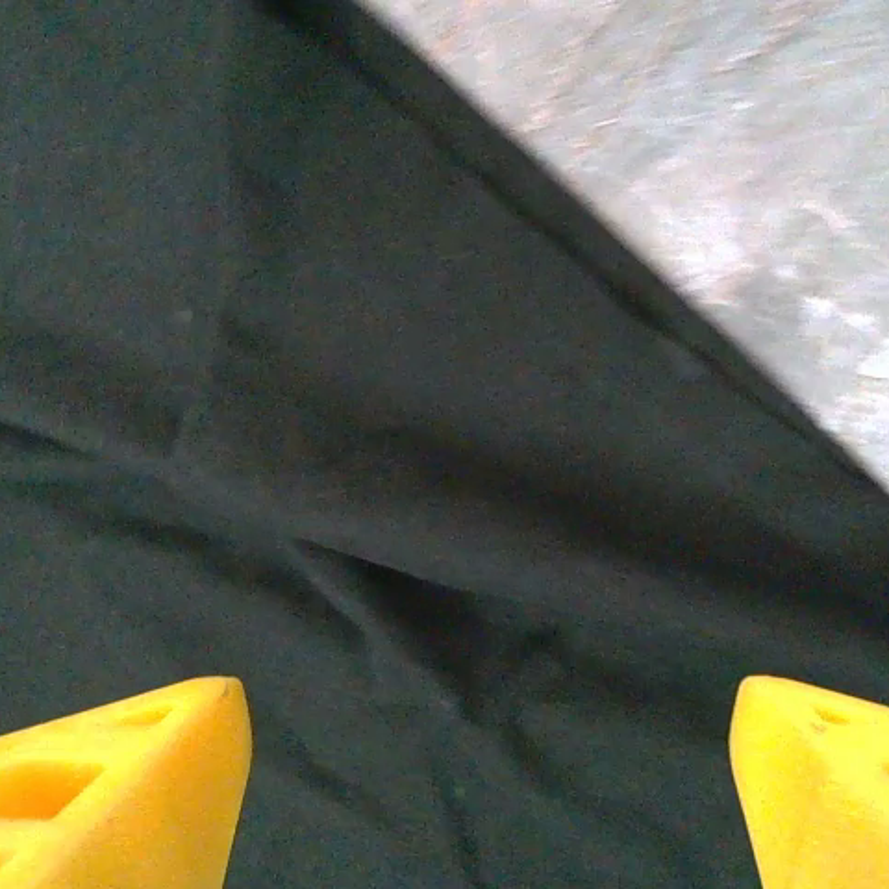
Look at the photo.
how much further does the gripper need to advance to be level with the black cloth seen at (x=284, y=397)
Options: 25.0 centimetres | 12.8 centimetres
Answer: 12.8 centimetres
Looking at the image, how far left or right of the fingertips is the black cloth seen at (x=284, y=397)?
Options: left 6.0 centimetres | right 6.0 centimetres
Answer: left 6.0 centimetres
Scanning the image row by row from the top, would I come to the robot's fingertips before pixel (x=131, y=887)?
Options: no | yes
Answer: yes
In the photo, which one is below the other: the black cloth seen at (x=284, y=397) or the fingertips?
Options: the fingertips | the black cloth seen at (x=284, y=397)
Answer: the fingertips
